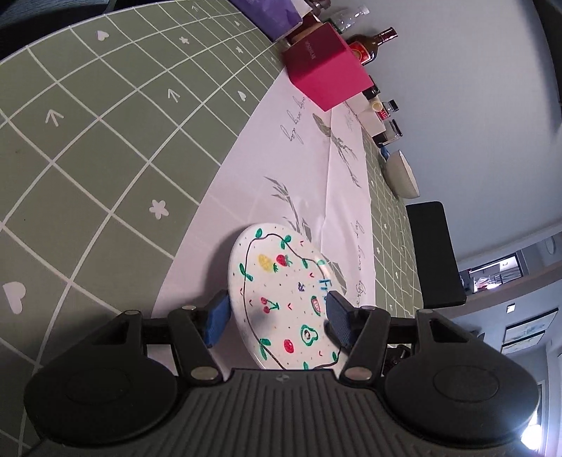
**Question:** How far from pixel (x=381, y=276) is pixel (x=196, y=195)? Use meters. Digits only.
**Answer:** 0.35

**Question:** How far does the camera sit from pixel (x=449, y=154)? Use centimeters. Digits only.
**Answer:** 83

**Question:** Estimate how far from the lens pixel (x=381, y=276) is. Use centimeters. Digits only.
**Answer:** 43

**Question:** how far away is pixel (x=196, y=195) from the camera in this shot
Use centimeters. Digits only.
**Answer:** 18

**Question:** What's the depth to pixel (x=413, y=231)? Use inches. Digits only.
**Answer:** 31

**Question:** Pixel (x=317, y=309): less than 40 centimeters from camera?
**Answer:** Yes

